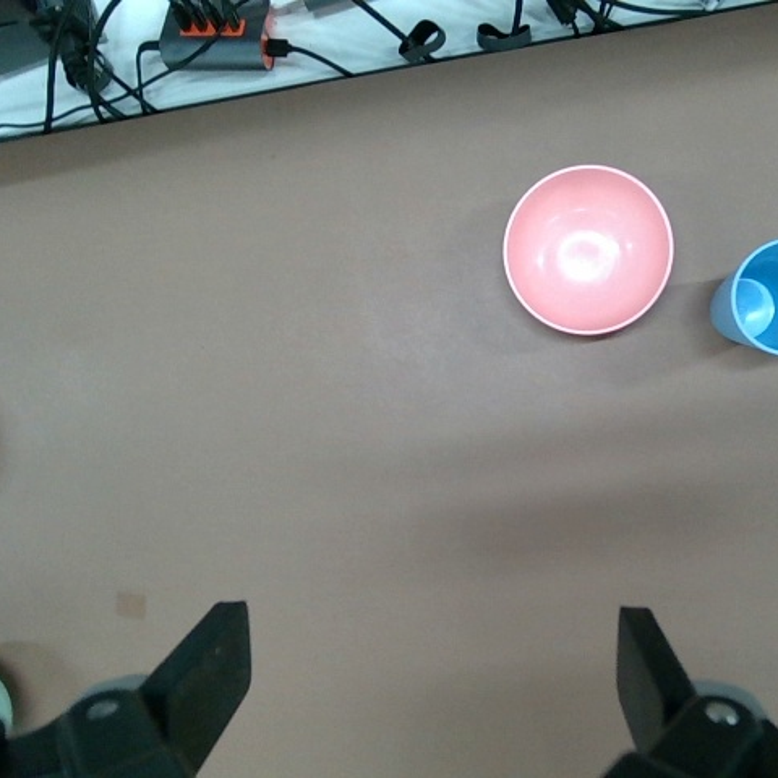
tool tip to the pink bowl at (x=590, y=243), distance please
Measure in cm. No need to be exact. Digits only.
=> 44
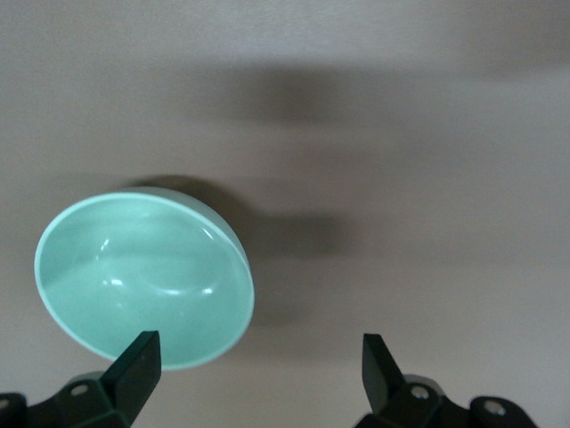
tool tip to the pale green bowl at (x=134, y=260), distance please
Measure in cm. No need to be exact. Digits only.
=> 14
